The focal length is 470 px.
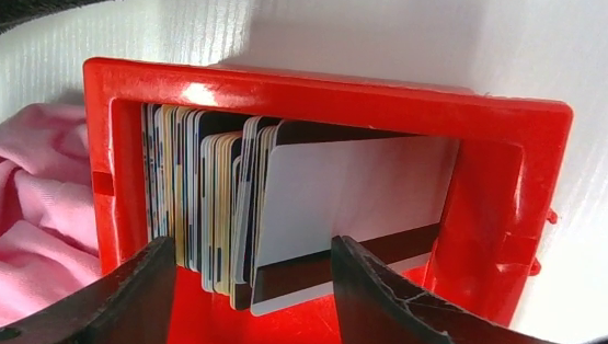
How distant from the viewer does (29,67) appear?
0.212 meters

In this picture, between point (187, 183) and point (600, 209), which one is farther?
point (600, 209)

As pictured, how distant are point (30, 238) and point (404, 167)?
0.462ft

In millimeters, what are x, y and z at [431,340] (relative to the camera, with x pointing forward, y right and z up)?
(70, 18, -24)

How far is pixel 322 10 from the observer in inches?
7.19

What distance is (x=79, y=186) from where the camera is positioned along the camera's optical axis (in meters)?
0.173

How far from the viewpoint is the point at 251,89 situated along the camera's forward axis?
0.399 ft

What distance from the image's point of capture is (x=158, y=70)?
0.123m

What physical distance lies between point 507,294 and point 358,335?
0.156 feet

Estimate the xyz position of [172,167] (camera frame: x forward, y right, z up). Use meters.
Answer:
(0.139, -0.040, 0.001)

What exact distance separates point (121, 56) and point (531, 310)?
208mm

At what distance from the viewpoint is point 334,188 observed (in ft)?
0.475

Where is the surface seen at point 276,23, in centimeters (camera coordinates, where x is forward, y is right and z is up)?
(18.7, -1.1, 5.8)

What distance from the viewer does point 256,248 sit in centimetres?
13.7

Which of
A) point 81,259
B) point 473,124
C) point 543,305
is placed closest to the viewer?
point 473,124

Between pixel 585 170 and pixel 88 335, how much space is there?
0.182 metres

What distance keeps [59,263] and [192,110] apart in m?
0.088

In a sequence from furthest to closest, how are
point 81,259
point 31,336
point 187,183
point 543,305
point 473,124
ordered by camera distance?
point 543,305
point 81,259
point 187,183
point 473,124
point 31,336

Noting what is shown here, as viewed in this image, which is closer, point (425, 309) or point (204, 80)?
point (425, 309)

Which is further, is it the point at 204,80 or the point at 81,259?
the point at 81,259

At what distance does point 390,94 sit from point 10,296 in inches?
6.01

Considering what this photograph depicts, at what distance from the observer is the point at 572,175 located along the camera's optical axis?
0.188 meters

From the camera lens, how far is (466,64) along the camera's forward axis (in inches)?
7.12
